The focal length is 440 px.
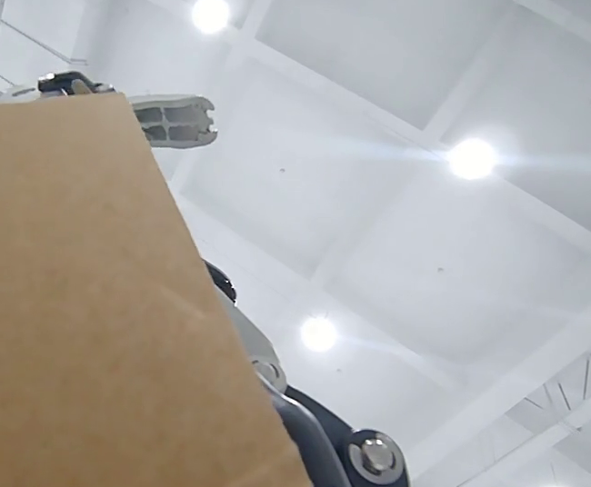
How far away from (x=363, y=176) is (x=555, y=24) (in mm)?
2323

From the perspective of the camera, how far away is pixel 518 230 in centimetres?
558.2

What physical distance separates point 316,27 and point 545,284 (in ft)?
12.905

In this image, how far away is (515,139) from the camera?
5323 mm

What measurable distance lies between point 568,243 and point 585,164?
851mm

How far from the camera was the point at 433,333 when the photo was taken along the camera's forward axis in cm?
618.3

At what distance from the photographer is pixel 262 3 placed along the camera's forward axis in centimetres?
533.5

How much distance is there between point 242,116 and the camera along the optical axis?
5.857m

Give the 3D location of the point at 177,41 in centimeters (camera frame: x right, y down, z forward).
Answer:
(-153.8, -276.1, 569.3)

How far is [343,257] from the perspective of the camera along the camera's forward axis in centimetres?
609.9

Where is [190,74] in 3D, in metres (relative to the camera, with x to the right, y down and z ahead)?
(-1.386, -2.317, 5.801)

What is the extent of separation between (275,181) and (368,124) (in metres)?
1.333

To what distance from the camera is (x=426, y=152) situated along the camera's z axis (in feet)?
18.300

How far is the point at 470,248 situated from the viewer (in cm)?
577.8

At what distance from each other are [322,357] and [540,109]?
3841mm

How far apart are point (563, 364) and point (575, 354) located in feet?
0.597

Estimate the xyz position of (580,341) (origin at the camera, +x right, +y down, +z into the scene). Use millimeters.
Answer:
(3093, 1078, 5637)

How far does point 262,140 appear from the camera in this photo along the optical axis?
19.410 ft
